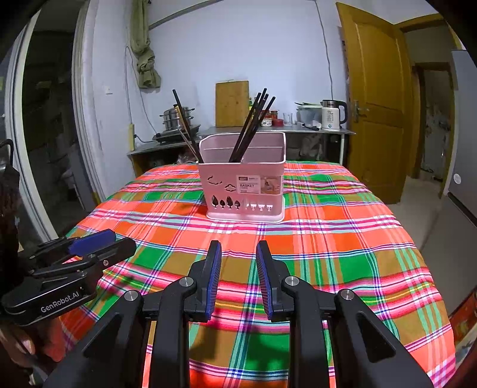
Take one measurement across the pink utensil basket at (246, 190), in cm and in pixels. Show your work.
Real size ≈ 13.6 cm
Opposite edges: (199, 175), (282, 177)
Size in pixels = √((282 - 199)² + (177 - 175)²) = 83 px
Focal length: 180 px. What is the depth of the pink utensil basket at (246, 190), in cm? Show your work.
Depth = focal length · real size / size in pixels = 180 · 13.6 / 83 = 29.5 cm
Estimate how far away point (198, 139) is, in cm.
129.3
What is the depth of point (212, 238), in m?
0.289
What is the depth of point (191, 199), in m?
0.402
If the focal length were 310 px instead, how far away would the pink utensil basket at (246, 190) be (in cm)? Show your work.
Depth = focal length · real size / size in pixels = 310 · 13.6 / 83 = 50.8 cm
